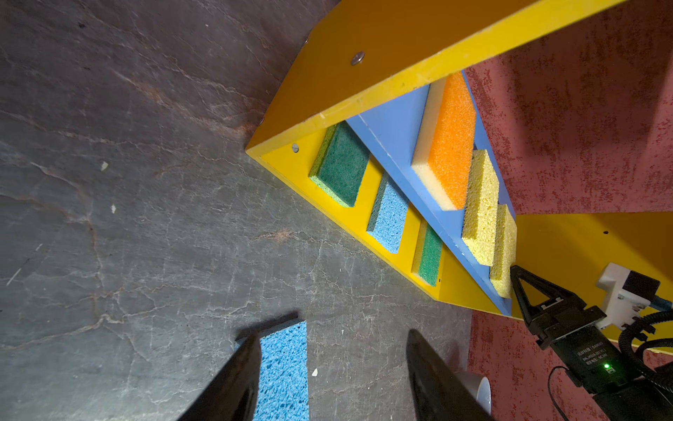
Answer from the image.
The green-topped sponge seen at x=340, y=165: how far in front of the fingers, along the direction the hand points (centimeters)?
22.8
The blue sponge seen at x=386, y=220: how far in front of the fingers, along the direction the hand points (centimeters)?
26.6
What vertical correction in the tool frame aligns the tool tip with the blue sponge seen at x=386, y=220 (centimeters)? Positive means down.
9.5
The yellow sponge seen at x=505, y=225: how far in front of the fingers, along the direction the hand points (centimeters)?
25.5
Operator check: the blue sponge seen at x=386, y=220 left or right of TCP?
right
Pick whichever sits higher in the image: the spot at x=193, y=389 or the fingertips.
The fingertips
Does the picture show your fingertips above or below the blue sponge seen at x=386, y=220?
Below
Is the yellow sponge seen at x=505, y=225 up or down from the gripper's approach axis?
down
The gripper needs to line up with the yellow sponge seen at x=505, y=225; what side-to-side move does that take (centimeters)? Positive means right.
27.3
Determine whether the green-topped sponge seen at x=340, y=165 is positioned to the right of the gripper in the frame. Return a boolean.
True
